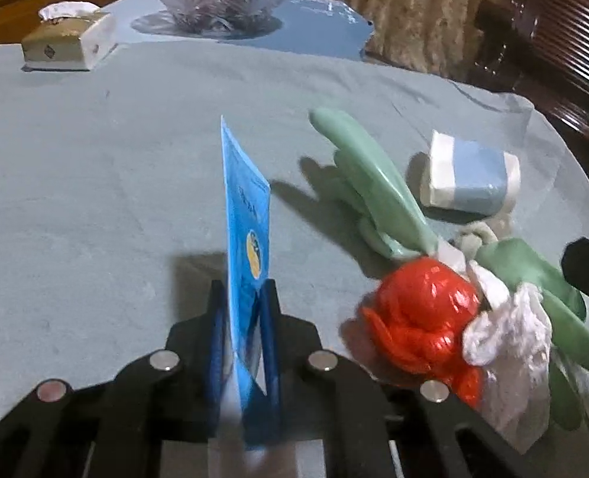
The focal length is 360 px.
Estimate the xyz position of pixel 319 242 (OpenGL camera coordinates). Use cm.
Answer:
(1.5, -0.2, -22.8)

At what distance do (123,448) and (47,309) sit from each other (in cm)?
15.5

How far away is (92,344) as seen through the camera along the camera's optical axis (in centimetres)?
15.9

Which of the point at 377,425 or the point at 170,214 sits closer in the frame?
the point at 377,425

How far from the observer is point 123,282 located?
187 millimetres

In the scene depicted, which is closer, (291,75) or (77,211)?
(77,211)

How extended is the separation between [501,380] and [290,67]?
0.372 m

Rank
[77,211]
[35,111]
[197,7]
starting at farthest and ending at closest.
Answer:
[197,7] → [35,111] → [77,211]

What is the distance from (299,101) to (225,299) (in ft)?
0.937

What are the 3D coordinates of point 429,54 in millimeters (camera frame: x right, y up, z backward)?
(835, 1054, -1847)

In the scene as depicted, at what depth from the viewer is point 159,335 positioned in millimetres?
171

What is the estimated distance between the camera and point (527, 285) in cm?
15.1

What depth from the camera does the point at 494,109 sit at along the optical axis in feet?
1.296

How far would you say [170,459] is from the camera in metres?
0.131

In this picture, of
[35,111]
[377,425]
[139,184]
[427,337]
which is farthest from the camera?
[35,111]

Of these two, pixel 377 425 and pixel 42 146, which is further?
pixel 42 146

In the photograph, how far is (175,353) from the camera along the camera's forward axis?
0.266ft

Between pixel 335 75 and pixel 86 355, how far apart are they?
36.4 centimetres

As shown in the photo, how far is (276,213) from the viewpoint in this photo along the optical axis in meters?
0.241

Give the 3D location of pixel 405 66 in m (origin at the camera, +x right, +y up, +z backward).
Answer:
(0.712, 1.022, -1.972)

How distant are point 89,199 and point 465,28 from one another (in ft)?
6.964

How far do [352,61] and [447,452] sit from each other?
16.85 inches

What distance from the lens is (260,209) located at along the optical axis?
0.145 m
